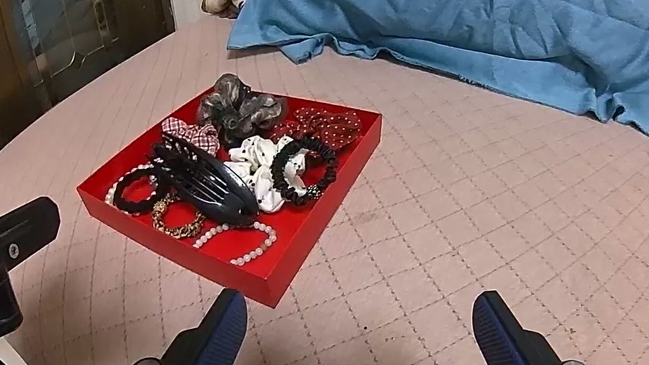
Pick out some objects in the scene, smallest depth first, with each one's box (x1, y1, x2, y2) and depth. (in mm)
1. red tray: [77, 96, 382, 307], 222 mm
2. beaded bracelet: [152, 193, 206, 240], 280 mm
3. black hair claw clip: [152, 133, 259, 226], 283 mm
4. black hair tie: [270, 137, 338, 207], 288 mm
5. black hair tie: [111, 165, 170, 215], 312 mm
6. red checkered scrunchie: [162, 117, 220, 156], 330 mm
7. white scrunchie: [225, 136, 307, 213], 332 mm
8. gray scrunchie: [196, 74, 288, 149], 352 mm

